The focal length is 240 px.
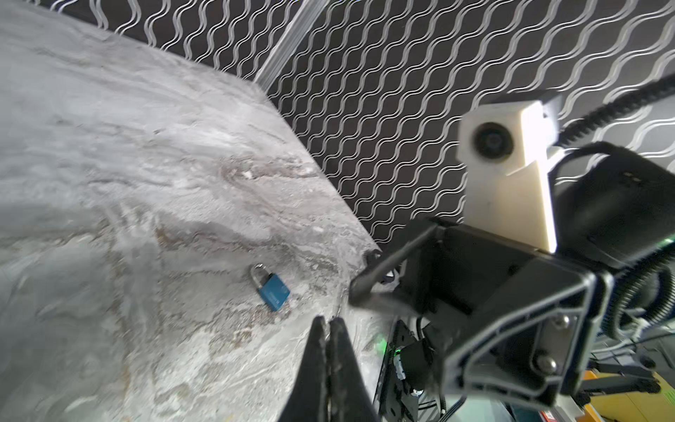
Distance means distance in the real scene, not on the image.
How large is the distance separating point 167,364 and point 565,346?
0.283 metres

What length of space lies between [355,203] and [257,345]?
1.674ft

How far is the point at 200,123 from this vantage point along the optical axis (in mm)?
435

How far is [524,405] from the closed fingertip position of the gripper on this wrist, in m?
0.098

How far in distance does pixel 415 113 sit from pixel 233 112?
453mm

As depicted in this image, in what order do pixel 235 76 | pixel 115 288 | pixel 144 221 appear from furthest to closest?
pixel 235 76 > pixel 144 221 > pixel 115 288

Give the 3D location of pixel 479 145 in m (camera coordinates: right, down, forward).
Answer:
(0.084, -0.028, 0.135)

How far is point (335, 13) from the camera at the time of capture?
67.4 cm

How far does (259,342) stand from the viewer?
0.914 feet

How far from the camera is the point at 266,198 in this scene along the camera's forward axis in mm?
445

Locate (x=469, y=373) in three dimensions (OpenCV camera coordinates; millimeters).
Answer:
(56, 67, 95)

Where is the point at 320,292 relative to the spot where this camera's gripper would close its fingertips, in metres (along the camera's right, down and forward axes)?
(-0.018, 0.100, 0.307)

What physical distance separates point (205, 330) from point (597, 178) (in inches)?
13.81

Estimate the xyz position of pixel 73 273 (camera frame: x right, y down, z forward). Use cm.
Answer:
(-21.9, 6.1, 20.0)

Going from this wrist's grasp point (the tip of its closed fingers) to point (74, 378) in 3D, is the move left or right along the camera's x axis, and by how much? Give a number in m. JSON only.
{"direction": "left", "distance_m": 0.184}

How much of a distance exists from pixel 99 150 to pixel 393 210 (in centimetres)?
61.8

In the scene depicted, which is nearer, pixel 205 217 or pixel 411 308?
pixel 411 308

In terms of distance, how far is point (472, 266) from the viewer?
14.8cm

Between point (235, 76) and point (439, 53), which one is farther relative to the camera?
point (235, 76)

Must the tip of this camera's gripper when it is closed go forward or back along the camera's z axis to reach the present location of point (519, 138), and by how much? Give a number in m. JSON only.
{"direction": "forward", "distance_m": 0.023}

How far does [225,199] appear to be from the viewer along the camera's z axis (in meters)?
0.371

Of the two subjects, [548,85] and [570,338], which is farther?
[548,85]

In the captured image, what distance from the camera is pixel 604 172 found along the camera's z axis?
155mm

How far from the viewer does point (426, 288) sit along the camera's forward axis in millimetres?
171

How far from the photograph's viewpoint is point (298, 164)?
624 millimetres

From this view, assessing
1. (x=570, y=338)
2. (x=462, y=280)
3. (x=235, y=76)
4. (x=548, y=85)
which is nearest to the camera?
(x=570, y=338)

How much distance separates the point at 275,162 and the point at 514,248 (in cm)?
48.5
